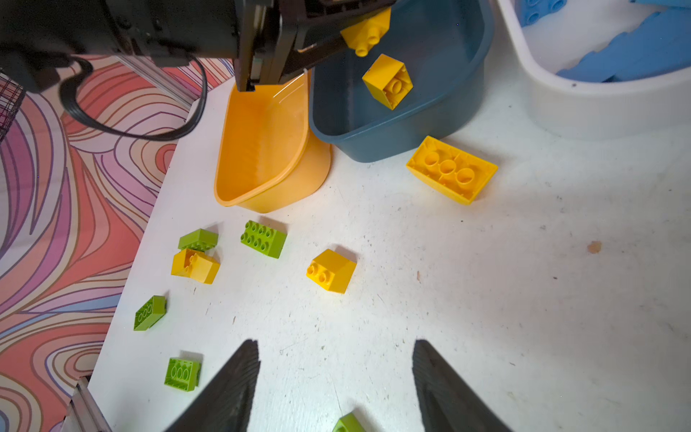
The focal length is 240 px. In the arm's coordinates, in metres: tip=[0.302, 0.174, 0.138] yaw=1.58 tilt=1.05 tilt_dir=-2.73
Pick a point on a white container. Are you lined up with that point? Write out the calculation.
White container: pixel (579, 110)
Where the gripper would land, going straight down: (420, 347)
Offset right in the image ≈ 0.123 m
Offset up in the image ≈ 0.115 m
Image right, in the arm's axes = (cos(yaw), sin(yaw)) = (cos(1.58), sin(1.58)) = (-0.009, 1.000)
Image up, in the arm's axes = (-sin(yaw), cos(yaw)) = (-1.000, -0.009)
Move = offset right × image right + offset up × image up = 0.123 × (-0.009, 1.000) + 0.115 × (-1.000, -0.009) = (-0.116, 0.122) m
Target = tip + move = (0.302, 0.174) + (-0.116, 0.122) = (0.186, 0.296) m
Length of the move = √((-0.116)² + 0.122²) = 0.168 m
Lined up (within 0.02 m)? 0.168 ≥ 0.02, so no
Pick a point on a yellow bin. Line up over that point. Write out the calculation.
Yellow bin: pixel (274, 161)
Where the gripper would land, going straight down: (420, 347)
Offset right in the image ≈ -0.181 m
Offset up in the image ≈ 0.241 m
Image right, in the arm's axes = (cos(yaw), sin(yaw)) = (cos(1.58), sin(1.58)) = (-0.009, 1.000)
Image up, in the arm's axes = (-sin(yaw), cos(yaw)) = (-1.000, -0.009)
Move = offset right × image right + offset up × image up = -0.181 × (-0.009, 1.000) + 0.241 × (-1.000, -0.009) = (-0.239, -0.183) m
Target = tip + move = (0.302, 0.174) + (-0.239, -0.183) = (0.063, -0.009) m
Length of the move = √((-0.239)² + (-0.183)²) = 0.301 m
Lined up before moving (within 0.02 m)? 0.301 ≥ 0.02, so no
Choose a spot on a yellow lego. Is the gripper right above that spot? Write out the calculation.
Yellow lego: pixel (454, 171)
Where the gripper would land, going straight down: (420, 347)
Offset right in the image ≈ 0.054 m
Offset up in the image ≈ 0.119 m
Image right, in the arm's axes = (cos(yaw), sin(yaw)) = (cos(1.58), sin(1.58)) = (-0.009, 1.000)
Image up, in the arm's axes = (-sin(yaw), cos(yaw)) = (-1.000, -0.009)
Move = offset right × image right + offset up × image up = 0.054 × (-0.009, 1.000) + 0.119 × (-1.000, -0.009) = (-0.119, 0.053) m
Target = tip + move = (0.302, 0.174) + (-0.119, 0.053) = (0.183, 0.227) m
Length of the move = √((-0.119)² + 0.053²) = 0.130 m
Lined up (within 0.02 m)? 0.130 ≥ 0.02, so no
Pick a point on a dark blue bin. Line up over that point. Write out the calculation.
Dark blue bin: pixel (437, 38)
Where the gripper would land, going straight down: (420, 347)
Offset right in the image ≈ 0.071 m
Offset up in the image ≈ 0.288 m
Image right, in the arm's axes = (cos(yaw), sin(yaw)) = (cos(1.58), sin(1.58)) = (-0.009, 1.000)
Image up, in the arm's axes = (-sin(yaw), cos(yaw)) = (-1.000, -0.009)
Move = offset right × image right + offset up × image up = 0.071 × (-0.009, 1.000) + 0.288 × (-1.000, -0.009) = (-0.289, 0.068) m
Target = tip + move = (0.302, 0.174) + (-0.289, 0.068) = (0.013, 0.242) m
Length of the move = √((-0.289)² + 0.068²) = 0.297 m
Lined up before moving (within 0.02 m)? 0.297 ≥ 0.02, so no
